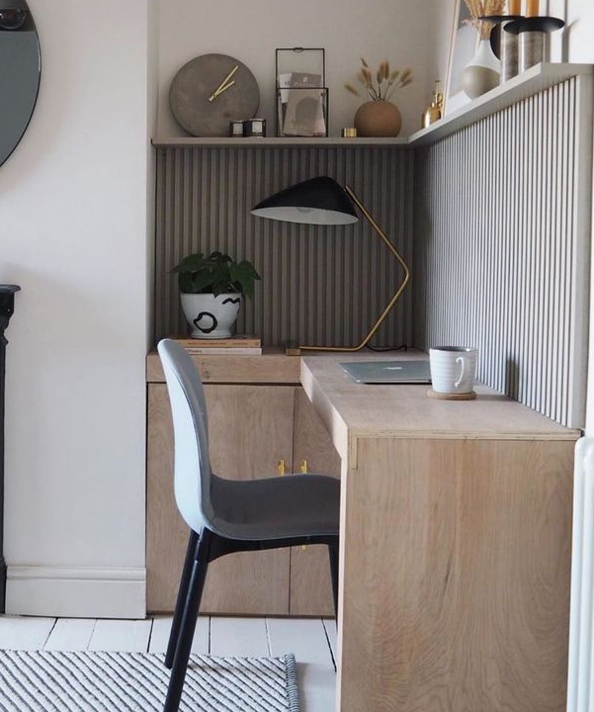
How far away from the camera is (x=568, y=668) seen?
1.76 m

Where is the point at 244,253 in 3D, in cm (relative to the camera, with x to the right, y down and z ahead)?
(-18, -35, 343)

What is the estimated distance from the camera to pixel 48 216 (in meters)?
3.03

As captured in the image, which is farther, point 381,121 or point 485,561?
point 381,121

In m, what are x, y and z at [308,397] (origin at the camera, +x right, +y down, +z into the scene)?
(0.03, 0.11, 2.81)

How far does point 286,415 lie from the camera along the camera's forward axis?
10.0 feet

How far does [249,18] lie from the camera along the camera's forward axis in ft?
11.1

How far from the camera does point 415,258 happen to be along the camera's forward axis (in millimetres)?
3427

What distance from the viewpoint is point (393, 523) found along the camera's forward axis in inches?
74.6

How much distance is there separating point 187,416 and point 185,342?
94 centimetres

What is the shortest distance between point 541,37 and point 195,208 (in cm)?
159

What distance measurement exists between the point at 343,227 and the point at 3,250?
3.72 feet

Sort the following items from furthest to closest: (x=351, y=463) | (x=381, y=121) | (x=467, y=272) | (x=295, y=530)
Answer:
1. (x=381, y=121)
2. (x=467, y=272)
3. (x=295, y=530)
4. (x=351, y=463)

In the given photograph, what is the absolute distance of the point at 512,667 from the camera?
1.90m

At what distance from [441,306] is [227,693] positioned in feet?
4.17

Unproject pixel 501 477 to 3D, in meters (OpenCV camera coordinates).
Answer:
(0.38, 0.23, 1.88)

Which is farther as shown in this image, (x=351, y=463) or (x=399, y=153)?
(x=399, y=153)

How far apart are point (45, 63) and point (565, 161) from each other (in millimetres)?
1706

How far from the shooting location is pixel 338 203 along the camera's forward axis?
3.09m

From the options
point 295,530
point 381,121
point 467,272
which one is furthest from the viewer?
point 381,121

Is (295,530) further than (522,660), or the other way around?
(295,530)

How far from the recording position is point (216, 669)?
272 cm

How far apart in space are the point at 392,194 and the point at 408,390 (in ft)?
3.92
